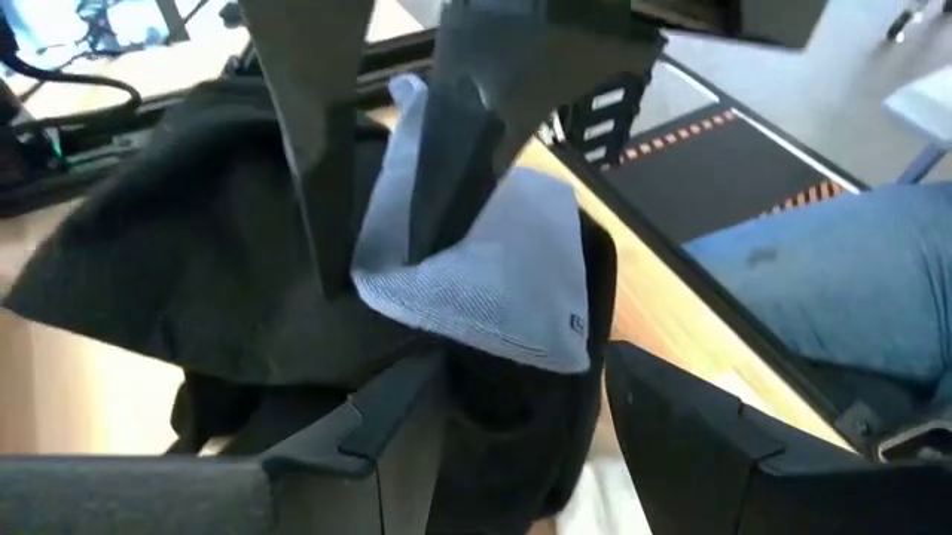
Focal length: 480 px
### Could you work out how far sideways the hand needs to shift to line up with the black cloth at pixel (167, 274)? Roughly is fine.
Left by 0.11 metres.

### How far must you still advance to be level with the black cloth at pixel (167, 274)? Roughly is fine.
0.04 metres.

